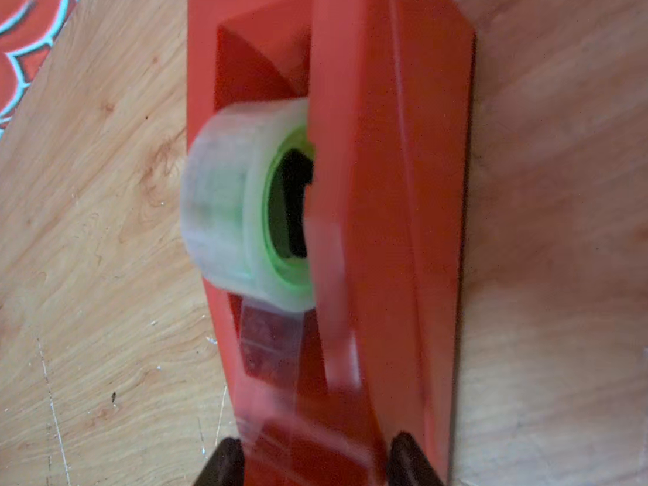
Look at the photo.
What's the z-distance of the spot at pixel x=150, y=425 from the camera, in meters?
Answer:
Roughly 0.233 meters.
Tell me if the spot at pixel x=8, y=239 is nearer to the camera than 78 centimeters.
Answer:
yes
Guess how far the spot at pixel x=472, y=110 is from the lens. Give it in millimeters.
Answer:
Depth: 123 millimeters.
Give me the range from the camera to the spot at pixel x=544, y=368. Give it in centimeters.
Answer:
I'd estimate 11.4 centimeters.
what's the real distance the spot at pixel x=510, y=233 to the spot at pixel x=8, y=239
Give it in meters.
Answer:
approx 0.434 meters
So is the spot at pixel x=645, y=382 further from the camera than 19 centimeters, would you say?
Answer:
no
